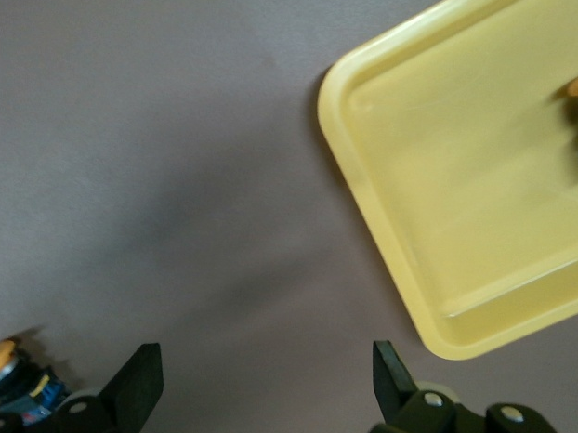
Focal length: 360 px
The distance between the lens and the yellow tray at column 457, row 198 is 28 centimetres.
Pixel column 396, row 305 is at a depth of 31 centimetres.
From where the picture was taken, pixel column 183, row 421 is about 35 centimetres away.
